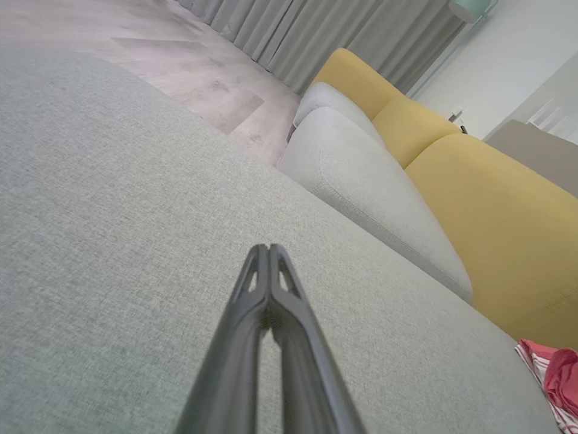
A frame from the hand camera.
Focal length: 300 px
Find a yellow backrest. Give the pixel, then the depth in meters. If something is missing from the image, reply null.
<512, 240>, 0.85 metres

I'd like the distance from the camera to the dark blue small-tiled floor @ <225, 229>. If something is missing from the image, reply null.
null

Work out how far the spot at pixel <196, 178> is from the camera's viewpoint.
Approx. 0.27 metres

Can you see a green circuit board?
Nope

